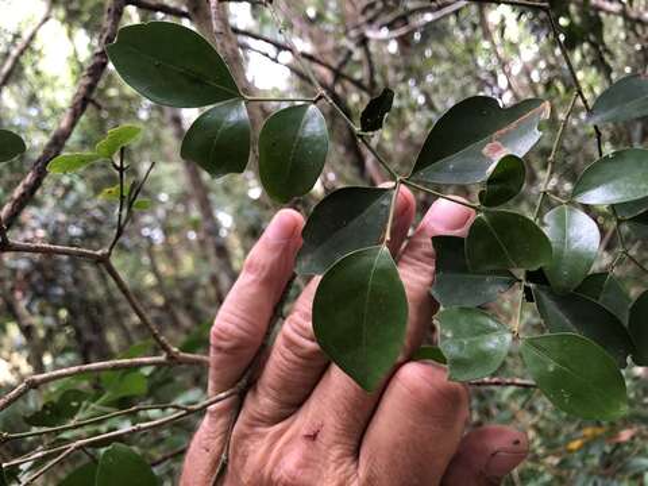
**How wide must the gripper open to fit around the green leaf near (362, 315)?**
1.4 inches

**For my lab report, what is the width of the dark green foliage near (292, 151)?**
1.2 inches

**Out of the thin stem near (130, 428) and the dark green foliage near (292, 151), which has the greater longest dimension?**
The thin stem

